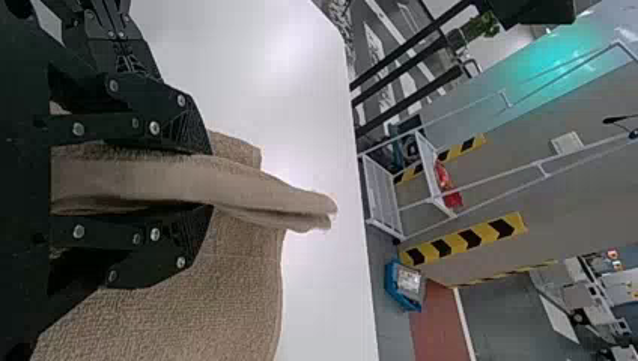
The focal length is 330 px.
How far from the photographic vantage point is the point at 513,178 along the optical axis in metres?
1.935

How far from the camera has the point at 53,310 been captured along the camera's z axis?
0.380 ft

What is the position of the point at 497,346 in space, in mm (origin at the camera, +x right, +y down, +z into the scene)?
(1618, 1565, 3021)

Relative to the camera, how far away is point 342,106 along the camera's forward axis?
0.601 meters

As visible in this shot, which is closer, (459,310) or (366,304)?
(366,304)

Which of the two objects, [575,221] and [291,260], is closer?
[291,260]

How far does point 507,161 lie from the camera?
2004 mm

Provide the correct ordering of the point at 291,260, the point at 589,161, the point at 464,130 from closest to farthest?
the point at 291,260 → the point at 589,161 → the point at 464,130

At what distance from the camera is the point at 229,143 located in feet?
0.982

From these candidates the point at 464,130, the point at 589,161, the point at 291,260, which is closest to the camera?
the point at 291,260

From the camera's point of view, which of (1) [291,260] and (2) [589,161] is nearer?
(1) [291,260]

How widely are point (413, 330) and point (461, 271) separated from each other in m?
0.582

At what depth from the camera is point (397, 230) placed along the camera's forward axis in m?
2.248

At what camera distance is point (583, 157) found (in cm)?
173.2

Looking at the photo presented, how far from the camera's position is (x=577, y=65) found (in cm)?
179.3

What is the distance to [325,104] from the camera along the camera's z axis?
559 millimetres

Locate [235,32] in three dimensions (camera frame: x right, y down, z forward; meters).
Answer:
(-0.124, -0.207, 0.458)

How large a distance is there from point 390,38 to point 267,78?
190.47 inches

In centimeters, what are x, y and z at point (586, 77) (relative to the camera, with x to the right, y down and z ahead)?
(154.0, -59.8, 190.2)

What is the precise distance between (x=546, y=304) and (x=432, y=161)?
16.937ft

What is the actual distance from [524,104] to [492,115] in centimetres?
19.3

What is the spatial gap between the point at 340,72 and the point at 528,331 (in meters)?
4.723

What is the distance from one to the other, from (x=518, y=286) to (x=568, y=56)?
3.611 m
